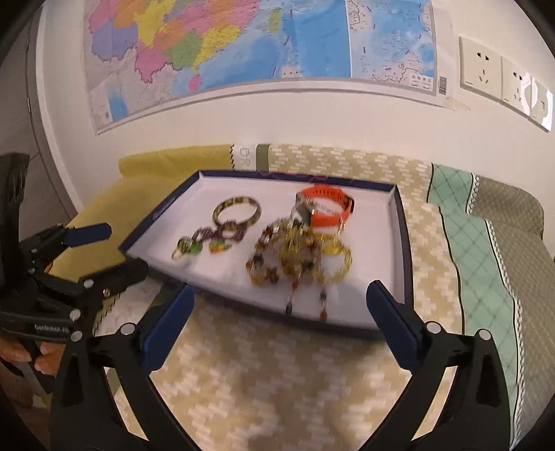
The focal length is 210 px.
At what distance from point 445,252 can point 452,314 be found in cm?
7.8

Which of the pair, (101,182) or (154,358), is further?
(101,182)

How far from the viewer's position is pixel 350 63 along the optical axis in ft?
0.762

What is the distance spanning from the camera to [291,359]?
0.440ft

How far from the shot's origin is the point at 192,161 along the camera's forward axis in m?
0.401

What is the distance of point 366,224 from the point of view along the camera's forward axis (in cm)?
23.1

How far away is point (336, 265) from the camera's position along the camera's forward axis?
0.638 ft

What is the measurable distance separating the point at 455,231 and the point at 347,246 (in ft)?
0.505

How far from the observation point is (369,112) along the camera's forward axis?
0.271 meters

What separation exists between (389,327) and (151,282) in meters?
0.224

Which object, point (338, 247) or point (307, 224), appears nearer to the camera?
point (338, 247)

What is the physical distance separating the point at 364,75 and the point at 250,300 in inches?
12.75

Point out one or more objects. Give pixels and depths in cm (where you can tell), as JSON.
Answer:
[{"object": "tortoiseshell bangle", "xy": [235, 199]}, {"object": "navy tray", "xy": [402, 243], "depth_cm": 18.3}, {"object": "purple bead bracelet", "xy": [214, 234]}, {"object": "patchwork cloth", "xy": [263, 381], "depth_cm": 12.2}, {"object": "orange watch", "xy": [325, 208]}]

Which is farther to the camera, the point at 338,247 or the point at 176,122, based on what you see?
the point at 176,122

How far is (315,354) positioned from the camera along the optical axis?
0.136m

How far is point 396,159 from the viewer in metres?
0.282

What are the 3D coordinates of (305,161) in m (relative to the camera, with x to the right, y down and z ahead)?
(0.042, -0.099, 0.330)

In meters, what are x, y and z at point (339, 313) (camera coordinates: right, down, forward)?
(0.049, 0.073, 0.157)
